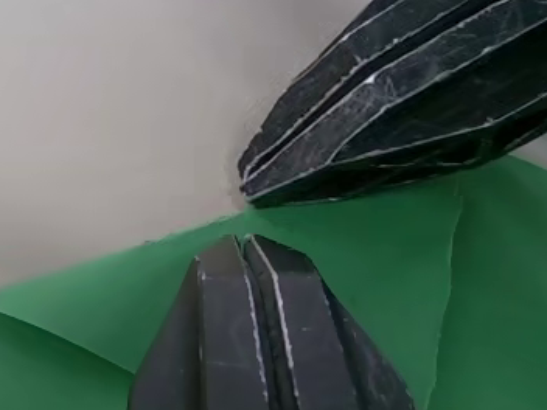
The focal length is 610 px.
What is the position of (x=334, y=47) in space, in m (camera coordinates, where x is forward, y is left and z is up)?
(0.105, -0.010, 0.026)

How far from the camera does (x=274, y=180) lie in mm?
106

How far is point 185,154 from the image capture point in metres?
0.114

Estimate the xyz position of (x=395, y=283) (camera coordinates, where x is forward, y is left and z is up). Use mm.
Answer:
(108, -21, -13)

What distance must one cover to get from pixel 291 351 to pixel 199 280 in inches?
0.66

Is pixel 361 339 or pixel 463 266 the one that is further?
pixel 463 266

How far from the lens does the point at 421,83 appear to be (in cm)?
9.3

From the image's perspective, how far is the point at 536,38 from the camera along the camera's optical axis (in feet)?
0.302

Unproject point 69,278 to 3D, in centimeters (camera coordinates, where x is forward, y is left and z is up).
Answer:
(9.4, 3.2, -1.2)

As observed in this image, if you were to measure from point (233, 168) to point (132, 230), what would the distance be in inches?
0.91

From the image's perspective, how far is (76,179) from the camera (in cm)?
10.6

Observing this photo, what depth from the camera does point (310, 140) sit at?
102 mm

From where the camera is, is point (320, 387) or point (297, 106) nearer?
point (320, 387)

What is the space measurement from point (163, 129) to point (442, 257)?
56 millimetres

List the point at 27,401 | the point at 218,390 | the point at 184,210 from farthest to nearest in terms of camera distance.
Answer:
the point at 184,210, the point at 27,401, the point at 218,390

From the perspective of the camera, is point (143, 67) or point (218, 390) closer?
point (218, 390)

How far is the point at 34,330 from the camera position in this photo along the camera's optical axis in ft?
0.286

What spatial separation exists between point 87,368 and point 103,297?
0.47 inches

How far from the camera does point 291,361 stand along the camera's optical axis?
0.209ft

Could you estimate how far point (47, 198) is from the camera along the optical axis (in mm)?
102

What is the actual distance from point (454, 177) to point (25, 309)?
84 mm

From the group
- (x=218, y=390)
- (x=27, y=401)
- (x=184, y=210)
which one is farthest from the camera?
(x=184, y=210)

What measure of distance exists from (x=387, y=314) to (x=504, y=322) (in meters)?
0.021
